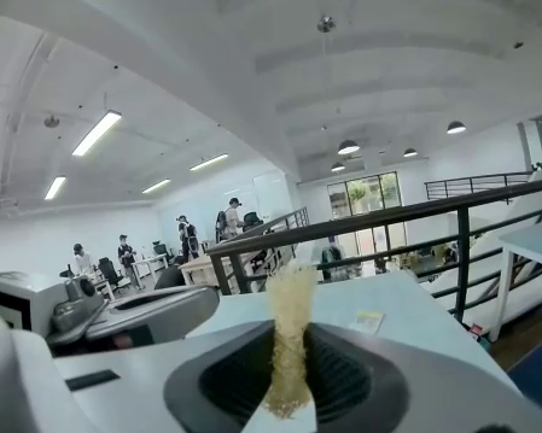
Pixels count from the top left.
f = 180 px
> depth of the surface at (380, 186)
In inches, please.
about 217.7 in
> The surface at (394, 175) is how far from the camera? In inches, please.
about 212.3 in
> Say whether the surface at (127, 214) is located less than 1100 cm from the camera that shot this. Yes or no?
yes
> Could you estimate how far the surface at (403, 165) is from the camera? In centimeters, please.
about 519.0 cm
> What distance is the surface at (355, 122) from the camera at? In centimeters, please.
about 485.7 cm
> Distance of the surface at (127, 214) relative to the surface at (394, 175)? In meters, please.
about 8.864 m
